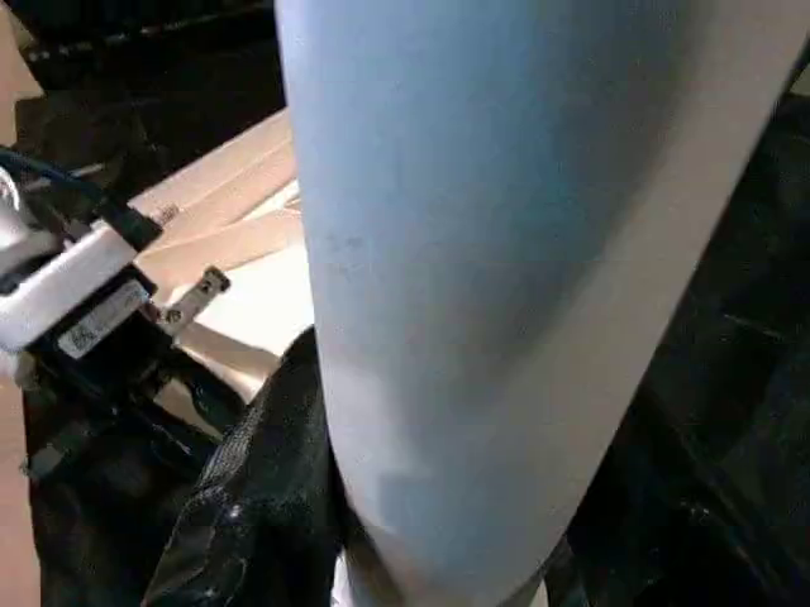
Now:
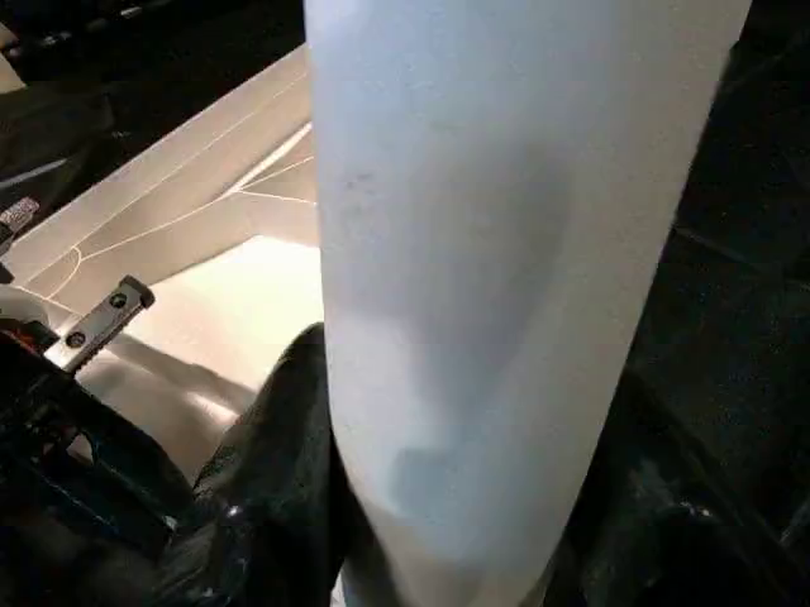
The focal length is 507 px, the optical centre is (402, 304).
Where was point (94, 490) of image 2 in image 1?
[178, 433]
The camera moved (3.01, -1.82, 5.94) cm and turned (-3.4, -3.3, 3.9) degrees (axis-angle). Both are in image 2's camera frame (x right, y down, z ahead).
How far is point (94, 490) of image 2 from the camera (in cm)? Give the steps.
In image 1: (178, 433)
Lens distortion: small
Corrected for the turn = (178, 433) rotated by (3.4, 3.3, -3.9) degrees = (223, 412)
Disparity in x = 223 - 94 = 129 px
Pixels from centre = 223 - 402 = -179 px
Depth = (focal length * move right - pixels from centre * move ahead) / disparity = (507 * 3.01 - (-179) * 5.94) / 129 = (1526.07 - (-1063.26)) / 129 = 2589.33 / 129 = 20.1 cm
